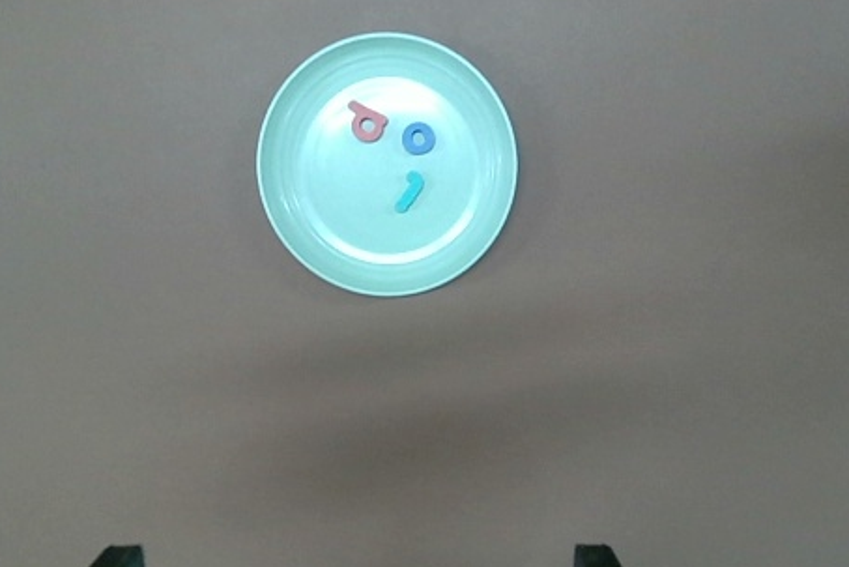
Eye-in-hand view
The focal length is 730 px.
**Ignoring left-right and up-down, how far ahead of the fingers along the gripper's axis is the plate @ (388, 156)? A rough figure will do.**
42 centimetres

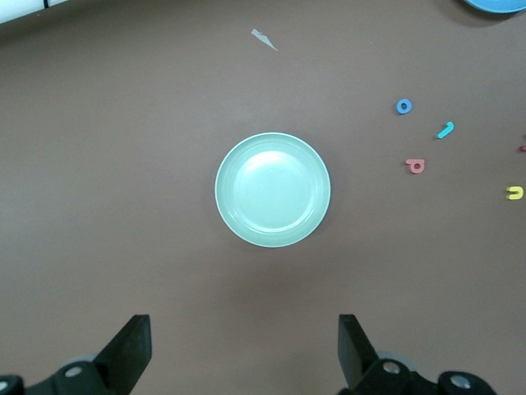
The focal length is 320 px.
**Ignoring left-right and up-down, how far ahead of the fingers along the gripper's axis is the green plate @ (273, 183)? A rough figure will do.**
41 centimetres

